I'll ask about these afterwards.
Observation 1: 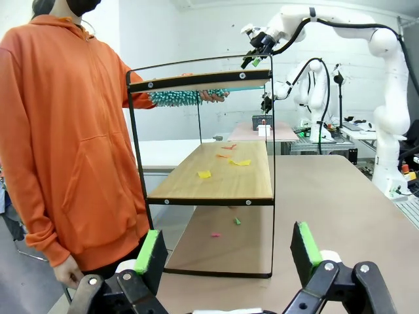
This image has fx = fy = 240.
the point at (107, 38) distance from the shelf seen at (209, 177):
188 centimetres
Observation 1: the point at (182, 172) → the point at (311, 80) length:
243 centimetres
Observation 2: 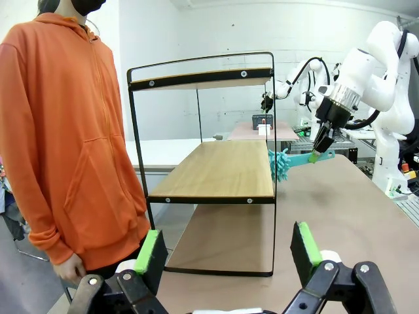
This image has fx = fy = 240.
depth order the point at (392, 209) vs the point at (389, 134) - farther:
The point at (389, 134)
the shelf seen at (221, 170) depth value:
46 centimetres
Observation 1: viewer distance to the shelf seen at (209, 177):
43 centimetres
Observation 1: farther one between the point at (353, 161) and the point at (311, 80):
The point at (311, 80)
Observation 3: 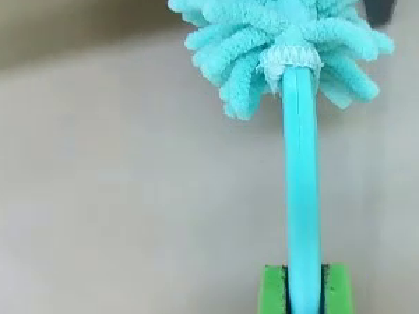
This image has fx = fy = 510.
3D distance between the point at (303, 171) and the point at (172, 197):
16 centimetres
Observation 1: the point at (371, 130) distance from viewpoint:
203 centimetres
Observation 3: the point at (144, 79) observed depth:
30 centimetres
